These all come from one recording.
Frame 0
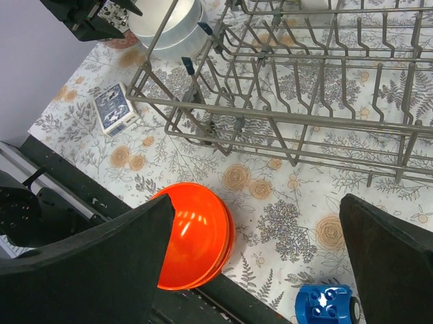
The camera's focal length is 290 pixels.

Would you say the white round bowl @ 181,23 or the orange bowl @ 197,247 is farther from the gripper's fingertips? white round bowl
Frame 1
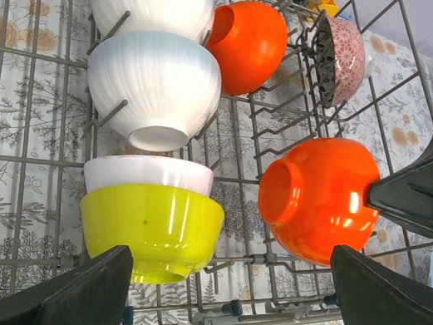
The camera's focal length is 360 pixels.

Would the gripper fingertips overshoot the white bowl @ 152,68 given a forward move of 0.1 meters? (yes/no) no
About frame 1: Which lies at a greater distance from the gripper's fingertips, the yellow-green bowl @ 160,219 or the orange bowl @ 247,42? orange bowl
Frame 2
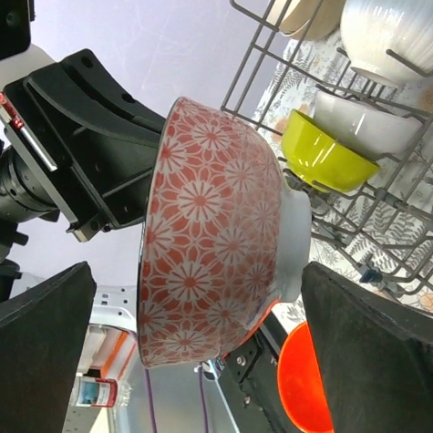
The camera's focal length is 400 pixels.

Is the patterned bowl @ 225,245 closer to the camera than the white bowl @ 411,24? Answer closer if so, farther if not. closer
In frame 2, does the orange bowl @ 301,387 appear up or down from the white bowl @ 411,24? down
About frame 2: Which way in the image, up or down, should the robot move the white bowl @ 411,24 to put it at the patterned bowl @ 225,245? down
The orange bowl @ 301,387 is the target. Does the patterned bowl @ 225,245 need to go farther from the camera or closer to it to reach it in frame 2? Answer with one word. farther
